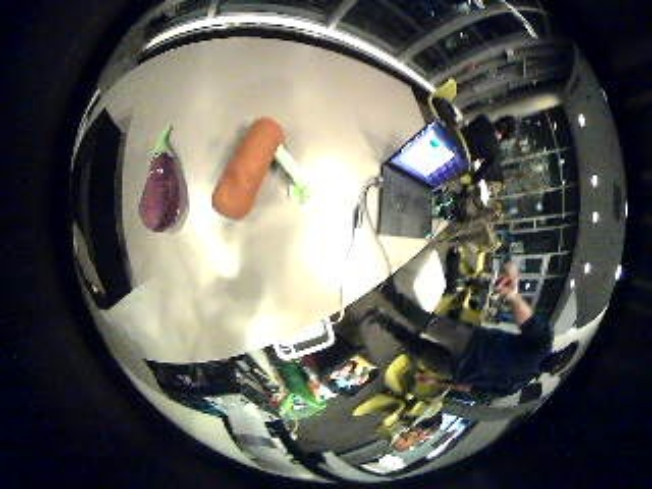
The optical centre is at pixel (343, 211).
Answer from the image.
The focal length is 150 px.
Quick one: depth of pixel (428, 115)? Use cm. 244.4 cm
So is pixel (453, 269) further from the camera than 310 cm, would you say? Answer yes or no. no
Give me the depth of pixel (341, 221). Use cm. 42.1 cm
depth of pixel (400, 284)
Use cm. 128.0 cm
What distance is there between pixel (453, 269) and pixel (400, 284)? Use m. 1.513 m
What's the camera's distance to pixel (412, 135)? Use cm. 71.0 cm
